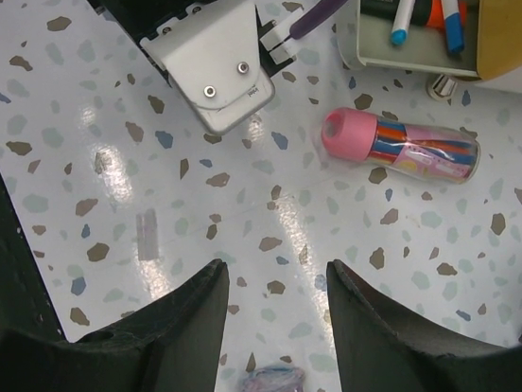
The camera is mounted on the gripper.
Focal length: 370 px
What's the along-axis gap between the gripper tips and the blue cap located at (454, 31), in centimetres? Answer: Approx. 24 cm.
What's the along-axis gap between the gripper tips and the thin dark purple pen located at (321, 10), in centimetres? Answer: Approx. 8 cm.
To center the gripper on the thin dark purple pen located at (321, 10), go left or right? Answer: Right.
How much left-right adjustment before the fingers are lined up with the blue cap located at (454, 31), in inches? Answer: 6 in right.
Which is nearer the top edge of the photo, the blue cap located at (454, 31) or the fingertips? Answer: The blue cap located at (454, 31).
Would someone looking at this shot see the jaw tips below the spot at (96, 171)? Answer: Yes.
